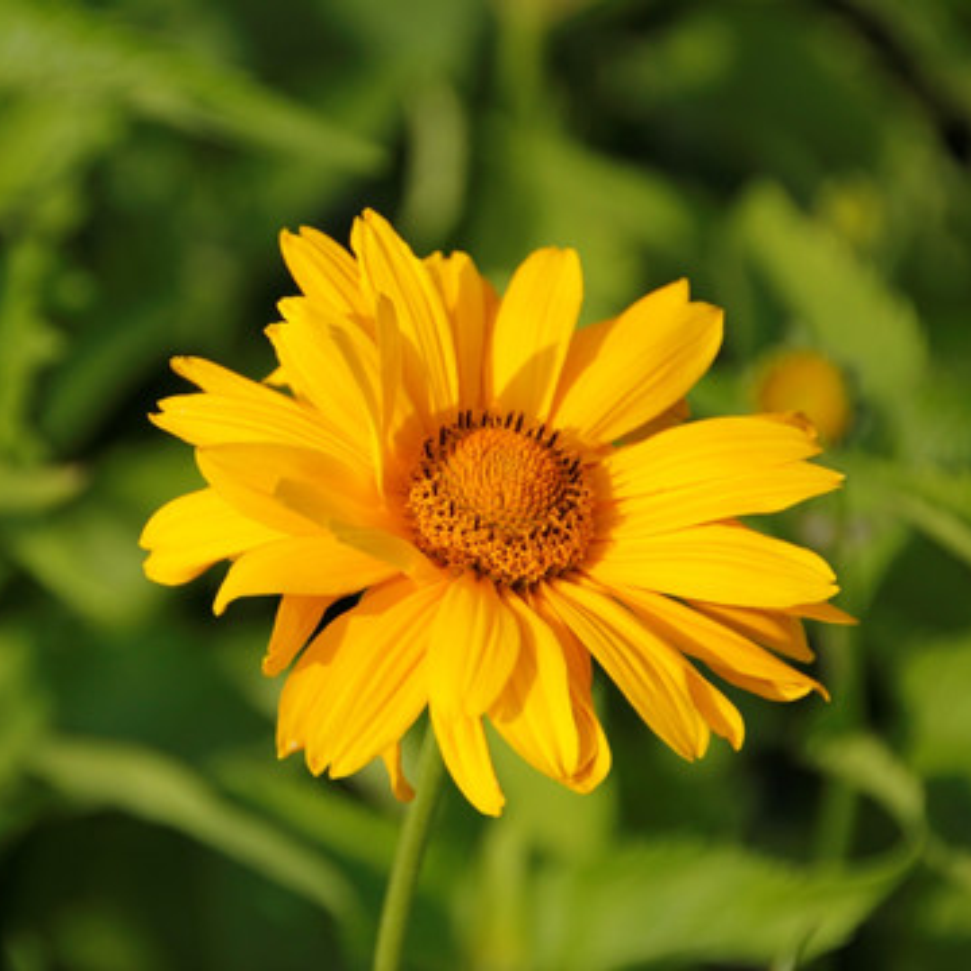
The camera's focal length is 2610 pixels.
From the camera, how far is the yellow flower seen at 489,513? Roughly is fine. Say it as you would aloud. -> twenty-seven centimetres
narrower than 10 centimetres, the yellow flower seen at 489,513? Answer yes or no. -> yes
Is the width of the flower disc floret above 3 centimetres? Answer yes or no. -> no
Tell me the distance between the camera and the flower disc floret. Roughly is fine. Say it as you would aloud. -> twenty-seven centimetres
Along the viewing direction, how far away is the yellow petal seen at 716,567? Roughly is fine. Say it as you would aloud. -> twenty-six centimetres
